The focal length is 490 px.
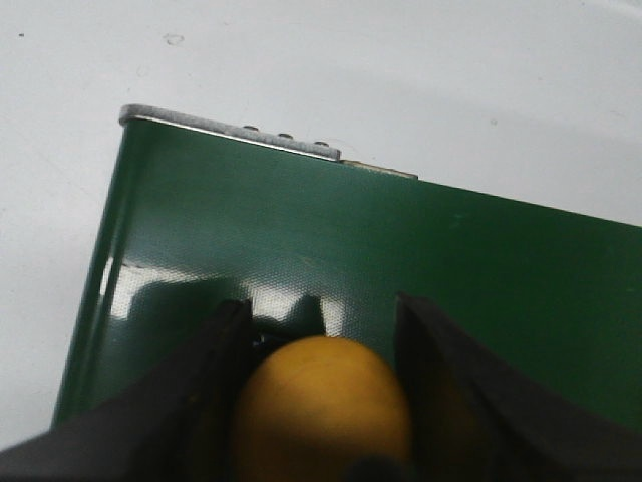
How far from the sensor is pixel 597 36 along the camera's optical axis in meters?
0.313

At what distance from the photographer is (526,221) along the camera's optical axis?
0.200 meters

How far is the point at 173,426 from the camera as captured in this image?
7.1cm

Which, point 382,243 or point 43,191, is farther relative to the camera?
point 43,191

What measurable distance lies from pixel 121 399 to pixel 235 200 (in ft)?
0.347

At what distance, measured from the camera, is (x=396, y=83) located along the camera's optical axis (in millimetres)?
278

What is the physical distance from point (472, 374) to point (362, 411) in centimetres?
2.8

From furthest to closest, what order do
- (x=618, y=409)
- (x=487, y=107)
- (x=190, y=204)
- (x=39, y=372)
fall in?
(x=487, y=107)
(x=39, y=372)
(x=618, y=409)
(x=190, y=204)

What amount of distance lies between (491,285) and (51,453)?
0.164 m

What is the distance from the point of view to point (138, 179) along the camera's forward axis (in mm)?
171

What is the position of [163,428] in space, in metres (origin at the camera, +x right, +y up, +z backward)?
(-0.022, -0.029, -0.068)

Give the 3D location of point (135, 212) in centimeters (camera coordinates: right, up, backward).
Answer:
(-6.4, 0.2, -16.9)

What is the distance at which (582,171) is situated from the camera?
0.293m

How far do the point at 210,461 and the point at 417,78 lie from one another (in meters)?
0.240

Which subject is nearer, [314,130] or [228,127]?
[228,127]

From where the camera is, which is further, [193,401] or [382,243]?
[382,243]

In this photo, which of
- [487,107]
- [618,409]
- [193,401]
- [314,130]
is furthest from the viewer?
[487,107]

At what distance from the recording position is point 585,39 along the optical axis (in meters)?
0.311

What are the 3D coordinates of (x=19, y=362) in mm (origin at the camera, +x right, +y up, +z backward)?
(-132, -63, -217)

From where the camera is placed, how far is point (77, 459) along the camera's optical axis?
0.199 feet

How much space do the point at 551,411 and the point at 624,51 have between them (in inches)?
12.57

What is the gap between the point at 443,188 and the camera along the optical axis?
195mm

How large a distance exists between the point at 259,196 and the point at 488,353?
0.351ft
